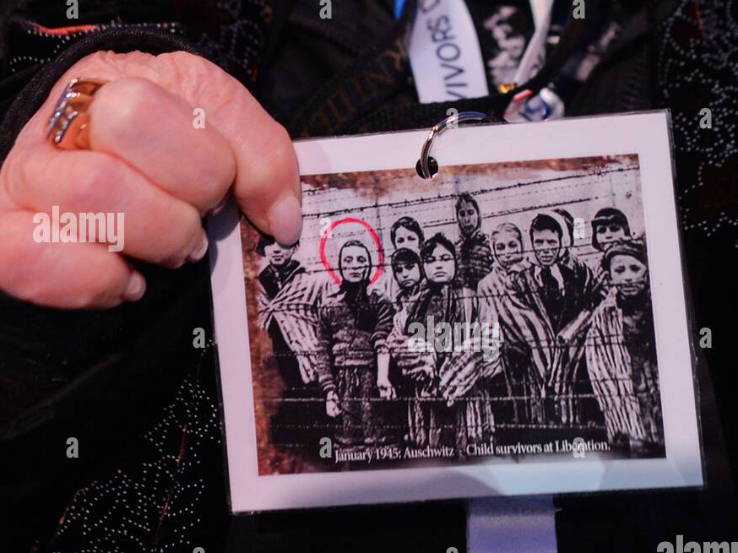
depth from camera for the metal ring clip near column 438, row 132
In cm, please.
25.7
